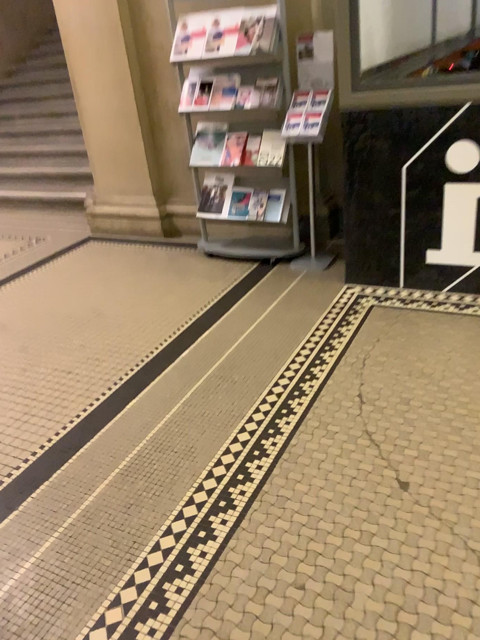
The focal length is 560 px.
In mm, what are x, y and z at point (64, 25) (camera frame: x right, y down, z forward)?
(-1224, -2050, 3879)

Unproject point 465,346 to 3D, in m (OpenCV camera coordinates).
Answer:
(0.96, 0.11, 2.39)

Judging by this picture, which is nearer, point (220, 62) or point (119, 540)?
point (119, 540)

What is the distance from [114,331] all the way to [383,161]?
1588 mm

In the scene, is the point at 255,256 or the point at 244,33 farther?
the point at 255,256

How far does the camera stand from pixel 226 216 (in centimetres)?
355

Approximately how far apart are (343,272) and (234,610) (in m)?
2.10

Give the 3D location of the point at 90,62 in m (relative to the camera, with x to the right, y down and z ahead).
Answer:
(-1.05, -1.81, 3.91)

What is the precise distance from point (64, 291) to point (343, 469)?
7.44 feet

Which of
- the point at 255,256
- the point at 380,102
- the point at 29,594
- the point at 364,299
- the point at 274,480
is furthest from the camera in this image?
the point at 255,256

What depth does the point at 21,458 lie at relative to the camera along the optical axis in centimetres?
204

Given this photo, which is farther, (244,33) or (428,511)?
(244,33)

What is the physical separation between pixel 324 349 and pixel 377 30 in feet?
6.12

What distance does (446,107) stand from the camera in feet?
8.21

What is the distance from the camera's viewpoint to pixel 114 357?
2.64 m

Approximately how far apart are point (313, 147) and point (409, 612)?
2.76m

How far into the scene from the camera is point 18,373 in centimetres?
261

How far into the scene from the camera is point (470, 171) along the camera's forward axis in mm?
2583

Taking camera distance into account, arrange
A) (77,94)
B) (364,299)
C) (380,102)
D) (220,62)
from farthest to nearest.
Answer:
(77,94), (220,62), (364,299), (380,102)

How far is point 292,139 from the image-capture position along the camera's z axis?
3.10 m

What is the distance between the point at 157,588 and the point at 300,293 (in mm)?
1866

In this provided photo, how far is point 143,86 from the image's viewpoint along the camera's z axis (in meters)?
3.89

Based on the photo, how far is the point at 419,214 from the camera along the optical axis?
2771 millimetres
